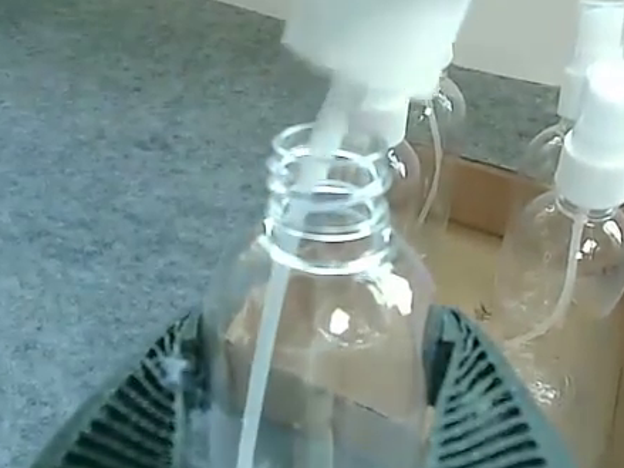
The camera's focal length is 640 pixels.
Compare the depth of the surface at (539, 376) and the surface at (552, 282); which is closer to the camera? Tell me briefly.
The surface at (552, 282), I think.
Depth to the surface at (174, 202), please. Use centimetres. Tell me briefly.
Depth: 36.3 cm.
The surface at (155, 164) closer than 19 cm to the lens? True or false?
False.
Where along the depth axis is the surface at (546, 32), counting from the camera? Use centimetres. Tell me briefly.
Roughly 44.5 cm from the viewpoint.
